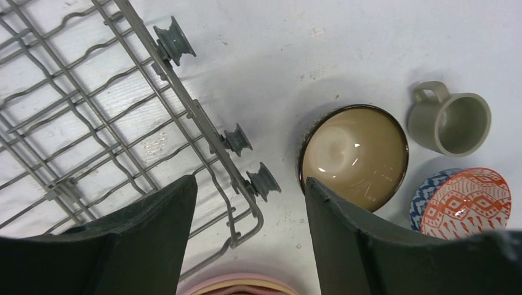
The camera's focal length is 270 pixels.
Input: If the wrist camera were remounted upside down, on which side of the gripper would the grey mug show up in its photos, left or right?
Output: left
Input: Would the NumPy slice img[:, img.shape[1] // 2:] include the patterned bowl at <468, 203>?
Output: yes
